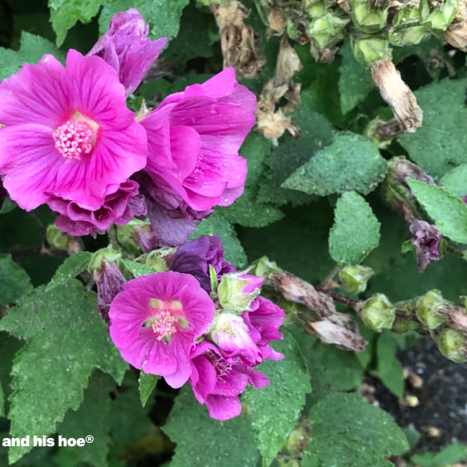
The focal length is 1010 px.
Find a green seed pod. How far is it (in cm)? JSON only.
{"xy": [408, 36], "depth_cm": 40.4}
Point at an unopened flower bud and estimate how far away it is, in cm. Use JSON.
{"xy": [238, 291], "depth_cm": 35.3}
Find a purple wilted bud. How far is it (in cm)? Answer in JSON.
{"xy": [128, 48], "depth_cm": 34.9}
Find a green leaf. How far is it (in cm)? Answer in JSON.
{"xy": [55, 357], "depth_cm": 43.9}
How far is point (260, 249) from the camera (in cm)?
55.1
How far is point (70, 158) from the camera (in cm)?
35.3
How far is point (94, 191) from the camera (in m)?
0.337
